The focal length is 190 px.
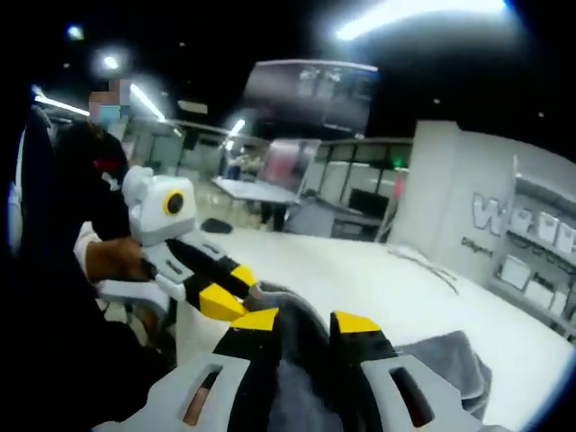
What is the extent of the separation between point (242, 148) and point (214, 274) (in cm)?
514.3

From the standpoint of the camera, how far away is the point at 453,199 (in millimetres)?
2129

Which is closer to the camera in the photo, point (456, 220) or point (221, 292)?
point (221, 292)

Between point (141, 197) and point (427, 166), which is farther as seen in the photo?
point (427, 166)

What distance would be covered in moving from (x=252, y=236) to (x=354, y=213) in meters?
2.151

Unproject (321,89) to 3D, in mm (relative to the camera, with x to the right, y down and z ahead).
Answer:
(95, -553, 638)

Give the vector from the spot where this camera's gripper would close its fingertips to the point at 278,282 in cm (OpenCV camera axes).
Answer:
(-5.3, 6.5, 25.4)

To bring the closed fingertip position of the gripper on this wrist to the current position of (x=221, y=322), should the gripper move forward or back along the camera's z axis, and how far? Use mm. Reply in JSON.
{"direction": "forward", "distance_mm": 96}

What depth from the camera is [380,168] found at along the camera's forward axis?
394.2 centimetres

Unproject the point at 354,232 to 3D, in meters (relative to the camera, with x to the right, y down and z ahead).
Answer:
(0.841, 0.128, 2.806)

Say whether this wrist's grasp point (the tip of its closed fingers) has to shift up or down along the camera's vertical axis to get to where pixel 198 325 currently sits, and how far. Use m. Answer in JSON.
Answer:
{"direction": "down", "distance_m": 0.078}

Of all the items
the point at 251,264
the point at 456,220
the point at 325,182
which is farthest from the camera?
the point at 325,182

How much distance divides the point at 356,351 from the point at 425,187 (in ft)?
10.418

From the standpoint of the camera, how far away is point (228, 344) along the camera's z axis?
65 mm

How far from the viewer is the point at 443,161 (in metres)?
2.216

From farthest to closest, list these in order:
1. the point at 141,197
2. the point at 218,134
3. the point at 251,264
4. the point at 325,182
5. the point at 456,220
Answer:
the point at 325,182
the point at 218,134
the point at 456,220
the point at 251,264
the point at 141,197

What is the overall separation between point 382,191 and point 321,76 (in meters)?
3.722

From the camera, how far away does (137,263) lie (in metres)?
0.141

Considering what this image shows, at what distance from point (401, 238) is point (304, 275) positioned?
9.307 ft

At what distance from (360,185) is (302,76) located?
4005 millimetres

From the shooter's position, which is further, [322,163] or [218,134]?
[322,163]

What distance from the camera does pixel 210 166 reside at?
4378 mm

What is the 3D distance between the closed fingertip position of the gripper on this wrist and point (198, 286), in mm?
98

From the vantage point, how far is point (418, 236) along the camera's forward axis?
100.17 inches

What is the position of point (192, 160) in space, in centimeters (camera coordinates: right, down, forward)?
(-267.3, -159.9, 407.2)

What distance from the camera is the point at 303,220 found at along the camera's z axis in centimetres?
249.6

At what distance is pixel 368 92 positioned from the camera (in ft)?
1.925
